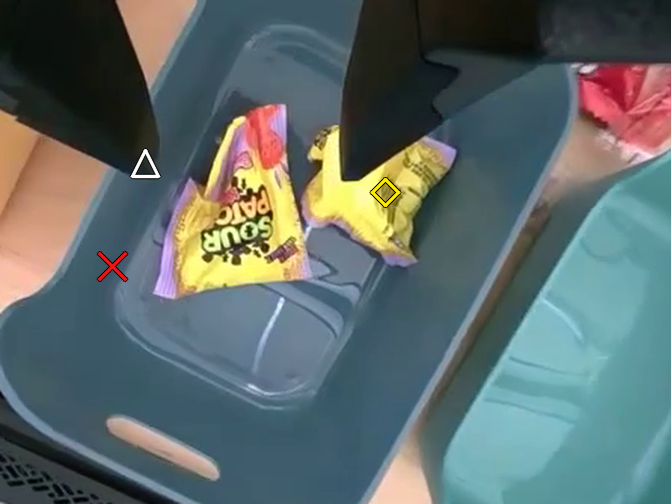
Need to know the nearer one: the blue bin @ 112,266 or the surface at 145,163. surface at 145,163
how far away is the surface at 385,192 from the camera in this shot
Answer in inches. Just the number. 9
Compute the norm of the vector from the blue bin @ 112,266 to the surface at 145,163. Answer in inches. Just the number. 5
